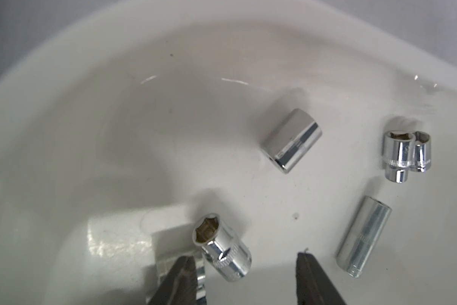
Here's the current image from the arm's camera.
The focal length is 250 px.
How far does the arm still need to advance before the fingertips are even with the short chrome socket seen at (x=215, y=238) (cm)? Leave out the unit.
1.8
Sighting down the gripper, is the short chrome socket seen at (x=215, y=238) within 2.9 centimetres of that line? True or false?
true
